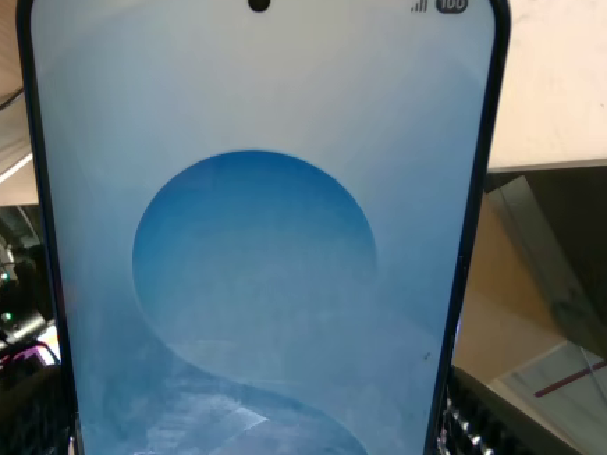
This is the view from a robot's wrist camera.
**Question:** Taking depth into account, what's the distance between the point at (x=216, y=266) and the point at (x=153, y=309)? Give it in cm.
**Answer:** approx. 1.5 centimetres

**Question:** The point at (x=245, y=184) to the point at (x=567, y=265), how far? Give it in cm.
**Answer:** approx. 106.6 centimetres

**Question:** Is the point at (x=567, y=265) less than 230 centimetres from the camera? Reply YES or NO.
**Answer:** YES

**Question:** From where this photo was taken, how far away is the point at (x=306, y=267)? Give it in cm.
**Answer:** approx. 8.2 centimetres

